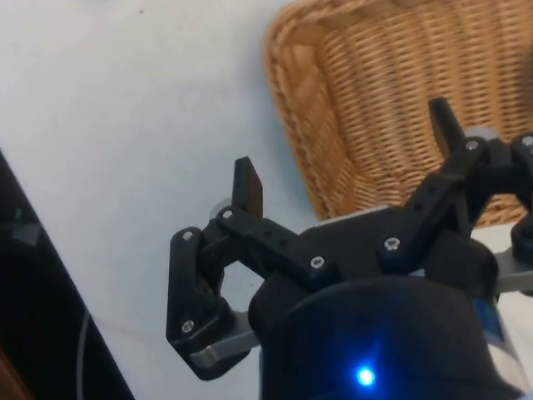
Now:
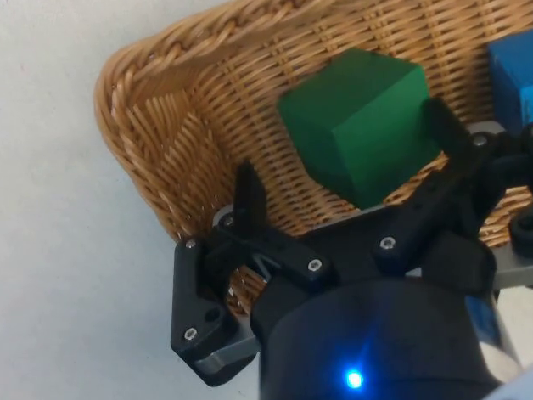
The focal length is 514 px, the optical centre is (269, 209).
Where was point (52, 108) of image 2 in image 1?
[211, 53]
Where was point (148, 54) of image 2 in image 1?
[309, 8]
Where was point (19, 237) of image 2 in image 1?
[159, 155]
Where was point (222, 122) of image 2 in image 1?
[335, 75]
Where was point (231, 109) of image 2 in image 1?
[343, 66]
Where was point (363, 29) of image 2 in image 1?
[452, 14]
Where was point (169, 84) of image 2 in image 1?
[309, 37]
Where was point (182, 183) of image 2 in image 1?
[304, 112]
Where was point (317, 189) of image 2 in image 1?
[396, 139]
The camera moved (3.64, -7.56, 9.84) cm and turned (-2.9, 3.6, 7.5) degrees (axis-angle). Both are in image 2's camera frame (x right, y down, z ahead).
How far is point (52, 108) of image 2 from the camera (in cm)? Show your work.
In image 1: (211, 53)
Lens distortion: small
Without the rotation = (211, 53) rotated by (2.9, -3.6, -7.5) degrees = (155, 34)
Disparity in x = 155 − 52 = 103 px
Pixels from centre = 155 − 269 = -114 px
Depth = (focal length × move right − pixels from centre × move ahead) ÷ disparity = (514 × 3.64 − (-114) × 9.84) ÷ 103 = (1870.96 − (-1121.76)) ÷ 103 = 2992.72 ÷ 103 = 29.1 cm
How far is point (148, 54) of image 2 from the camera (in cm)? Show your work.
In image 1: (309, 8)
Lens distortion: small
Without the rotation = (309, 8) rotated by (2.9, -3.6, -7.5) degrees = (248, -24)
Disparity in x = 248 − 148 = 100 px
Pixels from centre = 248 − 269 = -21 px
Depth = (focal length × move right − pixels from centre × move ahead) ÷ disparity = (514 × 3.64 − (-21) × 9.84) ÷ 100 = (1870.96 − (-206.64)) ÷ 100 = 2077.6 ÷ 100 = 20.8 cm
